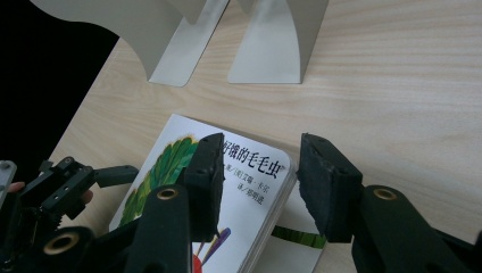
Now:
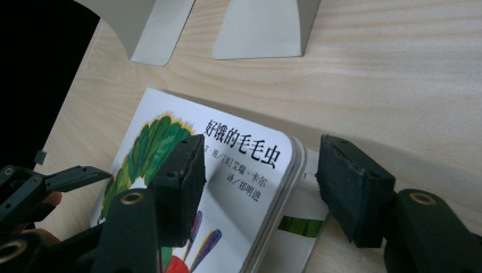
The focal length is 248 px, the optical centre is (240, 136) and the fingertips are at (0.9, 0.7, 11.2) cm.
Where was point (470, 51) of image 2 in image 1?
[410, 85]
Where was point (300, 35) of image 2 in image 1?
[300, 68]
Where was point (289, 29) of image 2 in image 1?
[290, 63]
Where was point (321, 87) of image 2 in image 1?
[315, 105]
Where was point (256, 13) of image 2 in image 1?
[264, 50]
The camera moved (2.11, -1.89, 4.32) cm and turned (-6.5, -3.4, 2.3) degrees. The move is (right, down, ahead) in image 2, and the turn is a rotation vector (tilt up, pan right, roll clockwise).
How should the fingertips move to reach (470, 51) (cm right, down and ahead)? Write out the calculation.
In image 1: (410, 85)
Lens distortion: small
Corrected for the turn = (410, 85) rotated by (6.5, 3.4, -2.3) degrees = (436, 44)
Disparity in x = 436 - 470 = -34 px
Pixels from centre = 436 - 240 = 196 px
Depth = (focal length * move right - pixels from centre * move ahead) / disparity = (248 * 2.11 - 196 * 4.32) / (-34) = (523.28 - 846.72) / (-34) = -323.44 / (-34) = 9.5 cm
Right of the camera = (x - centre x) * depth / focal length = (470 - 240) * 9.5 / 248 = 8.8 cm
Down from the camera = (y - centre y) * depth / focal length = (51 - 136) * 9.5 / 248 = -3.3 cm
Offset = (right, down, depth) - fingertips = (8.8, -3.3, 9.5) - (0.9, 0.7, 11.2) = (7.9, -4.0, -1.7) cm
Would closing now pinch that exact spot? no
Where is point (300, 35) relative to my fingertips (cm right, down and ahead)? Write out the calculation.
In image 1: (300, 68)
Lens distortion: small
Corrected for the turn = (300, 68) rotated by (6.5, 3.4, -2.3) degrees = (315, 32)
Disparity in x = 315 - 300 = 15 px
Pixels from centre = 315 - 240 = 75 px
Depth = (focal length * move right - pixels from centre * move ahead) / disparity = (248 * 2.11 - 75 * 4.32) / 15 = (523.28 - 324) / 15 = 199.28 / 15 = 13.3 cm
Right of the camera = (x - centre x) * depth / focal length = (300 - 240) * 13.3 / 248 = 3.2 cm
Down from the camera = (y - centre y) * depth / focal length = (35 - 136) * 13.3 / 248 = -5.4 cm
Offset = (right, down, depth) - fingertips = (3.2, -5.4, 13.3) - (0.9, 0.7, 11.2) = (2.3, -6.1, 2.1) cm
Would closing now pinch that exact spot? no
